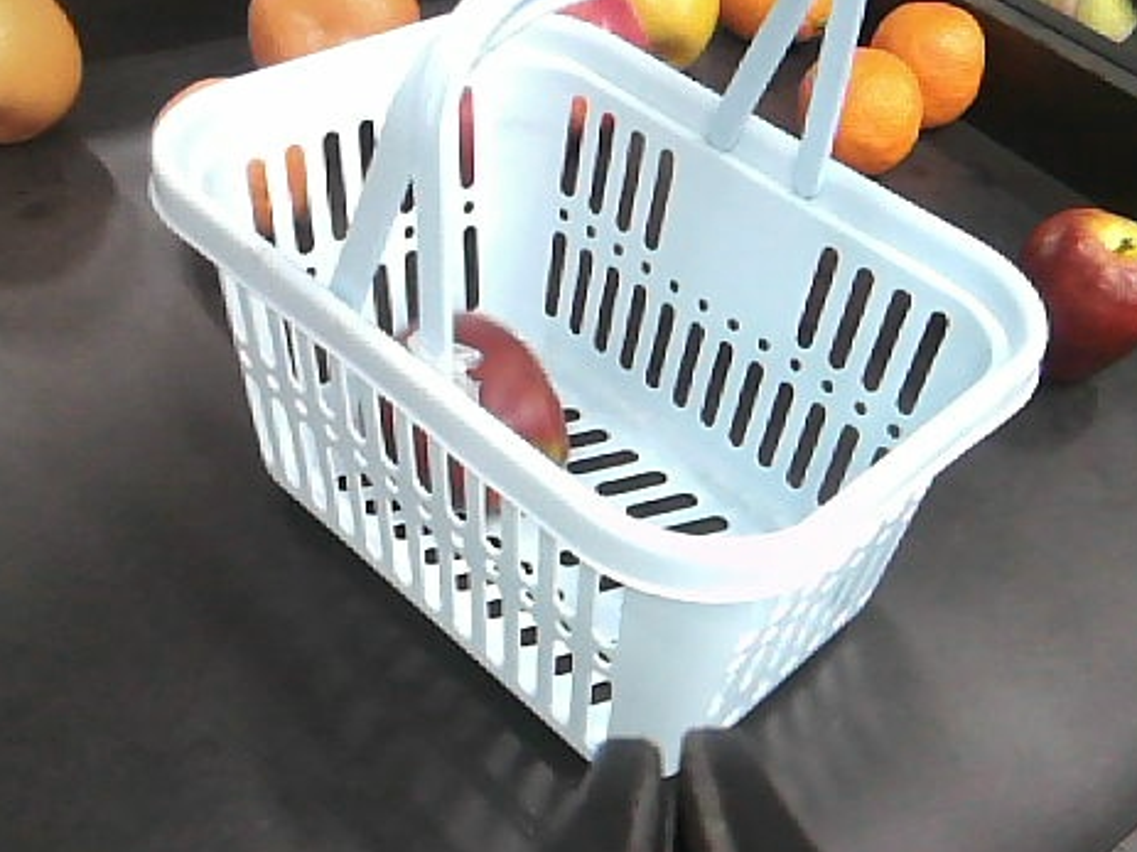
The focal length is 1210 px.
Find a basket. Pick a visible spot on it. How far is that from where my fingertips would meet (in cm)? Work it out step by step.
Where the fingertips would meet: pixel (676, 823), depth ≈ 12.0 cm
Basket: pixel (774, 374), depth ≈ 49.2 cm
Ahead = object depth − fingertip depth = 49.2 − 12.0 = 37.2 cm
Right of the fingertips ≈ 4.0 cm
Down from the fingertips ≈ -9.0 cm
Total distance = √(ahead² + right² + down²) = √(37.2² + 4.0² + (-9.0)²) = 38.5 cm
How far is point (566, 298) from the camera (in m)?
0.550
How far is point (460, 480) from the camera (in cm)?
42.0
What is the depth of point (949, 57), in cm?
74.9
